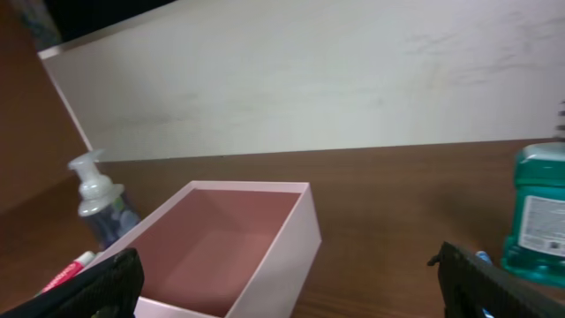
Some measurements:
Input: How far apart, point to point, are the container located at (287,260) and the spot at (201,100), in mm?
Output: 552 mm
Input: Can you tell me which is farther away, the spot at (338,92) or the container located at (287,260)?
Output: The spot at (338,92)
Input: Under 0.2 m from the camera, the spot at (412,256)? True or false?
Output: False
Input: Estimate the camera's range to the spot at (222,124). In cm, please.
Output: 74.8 cm
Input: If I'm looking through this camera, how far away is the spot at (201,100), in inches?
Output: 29.0 in
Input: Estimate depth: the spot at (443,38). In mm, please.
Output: 490 mm
